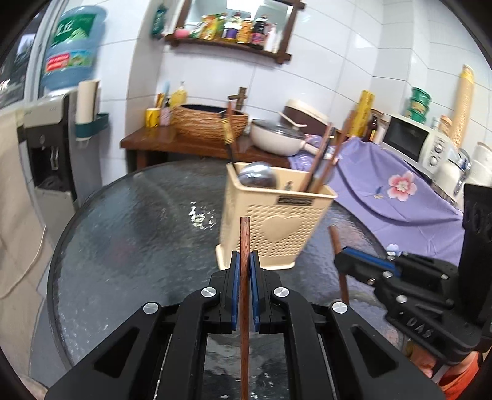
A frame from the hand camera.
Horizontal move in the image needed to bring the purple flowered cloth located at column 400, row 197 to the metal ladle: left.
The way the cream perforated utensil holder located at column 277, row 225 must go, vertically in the frame, to land at the pan located at column 277, row 135 is up.
Horizontally in the image, the pan located at column 277, row 135 is, relative to the purple flowered cloth located at column 400, row 197, to the left.
Since the purple flowered cloth located at column 400, row 197 won't move, the cream perforated utensil holder located at column 277, row 225 must go to the right in the image to meet it.
Against the purple flowered cloth located at column 400, row 197, in depth from the camera, the cream perforated utensil holder located at column 277, row 225 is closer.
